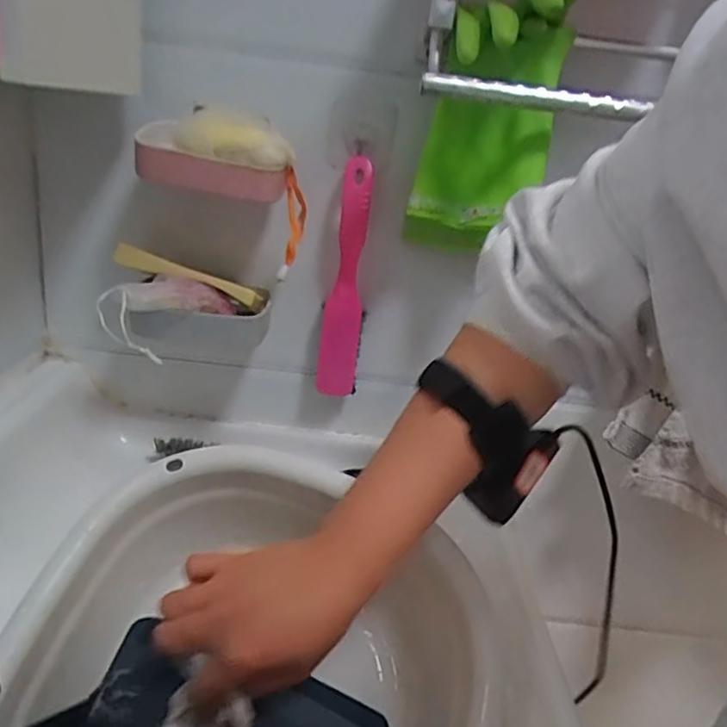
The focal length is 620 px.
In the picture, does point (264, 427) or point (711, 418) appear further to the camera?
point (264, 427)

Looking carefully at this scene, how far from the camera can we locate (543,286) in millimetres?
346

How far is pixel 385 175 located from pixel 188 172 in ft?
0.617

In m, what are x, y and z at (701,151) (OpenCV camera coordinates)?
(0.140, -0.088, 0.258)

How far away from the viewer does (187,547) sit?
50.3 centimetres

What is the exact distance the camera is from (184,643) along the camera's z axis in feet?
1.174

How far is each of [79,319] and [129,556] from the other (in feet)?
1.004

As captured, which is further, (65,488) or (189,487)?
(65,488)

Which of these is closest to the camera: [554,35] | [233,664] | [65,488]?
[233,664]

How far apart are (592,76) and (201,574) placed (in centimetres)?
54.1

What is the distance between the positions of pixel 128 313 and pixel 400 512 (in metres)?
0.297

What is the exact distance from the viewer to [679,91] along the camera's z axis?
275mm

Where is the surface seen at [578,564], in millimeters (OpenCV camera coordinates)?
(255, 239, 740)

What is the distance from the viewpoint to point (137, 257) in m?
0.554

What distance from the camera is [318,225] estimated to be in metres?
0.629

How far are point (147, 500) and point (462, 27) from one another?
0.433 meters

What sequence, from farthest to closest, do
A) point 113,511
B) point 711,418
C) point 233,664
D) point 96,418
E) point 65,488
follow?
point 96,418 → point 65,488 → point 113,511 → point 233,664 → point 711,418

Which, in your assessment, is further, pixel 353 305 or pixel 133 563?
pixel 353 305

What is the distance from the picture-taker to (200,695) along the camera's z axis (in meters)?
0.349

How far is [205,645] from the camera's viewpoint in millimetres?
352

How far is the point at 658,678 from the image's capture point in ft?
2.646

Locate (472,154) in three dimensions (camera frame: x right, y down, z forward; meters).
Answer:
(0.094, -0.181, 0.539)

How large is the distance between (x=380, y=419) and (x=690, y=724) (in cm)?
58.3
